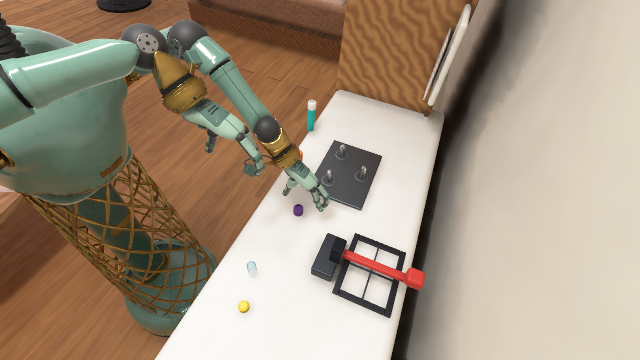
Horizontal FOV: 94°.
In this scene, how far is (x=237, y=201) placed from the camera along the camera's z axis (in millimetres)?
1803

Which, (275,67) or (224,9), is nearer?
(275,67)

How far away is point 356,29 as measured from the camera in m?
0.962

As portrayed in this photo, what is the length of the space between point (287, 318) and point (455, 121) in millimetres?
1219

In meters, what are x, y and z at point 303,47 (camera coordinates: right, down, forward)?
(-0.162, -1.304, 2.949)

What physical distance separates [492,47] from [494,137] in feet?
2.129

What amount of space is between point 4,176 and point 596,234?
0.947m

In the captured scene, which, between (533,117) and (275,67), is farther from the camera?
(275,67)

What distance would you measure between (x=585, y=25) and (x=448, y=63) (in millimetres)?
312

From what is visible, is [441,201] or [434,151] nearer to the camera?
[434,151]

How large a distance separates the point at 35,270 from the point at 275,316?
5.115 ft

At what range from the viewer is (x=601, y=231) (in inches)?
12.15

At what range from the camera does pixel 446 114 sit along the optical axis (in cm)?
183.9

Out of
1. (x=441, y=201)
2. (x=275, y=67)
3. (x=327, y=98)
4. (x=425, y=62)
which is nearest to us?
(x=425, y=62)

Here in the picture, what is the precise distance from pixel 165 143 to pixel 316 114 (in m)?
1.119

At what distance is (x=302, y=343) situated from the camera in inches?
22.91

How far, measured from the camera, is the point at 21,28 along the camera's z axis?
58.7cm

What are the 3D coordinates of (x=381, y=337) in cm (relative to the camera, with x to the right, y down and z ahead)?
(12.3, 31.5, 59.9)

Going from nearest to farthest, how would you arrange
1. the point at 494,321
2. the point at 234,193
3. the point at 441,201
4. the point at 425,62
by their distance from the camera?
1. the point at 494,321
2. the point at 425,62
3. the point at 441,201
4. the point at 234,193

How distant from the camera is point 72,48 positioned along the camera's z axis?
344mm

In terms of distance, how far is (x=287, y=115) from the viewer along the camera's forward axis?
2.354m

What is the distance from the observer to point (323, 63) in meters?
2.894

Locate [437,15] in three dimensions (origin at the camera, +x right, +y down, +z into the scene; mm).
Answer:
(333, -466, 848)
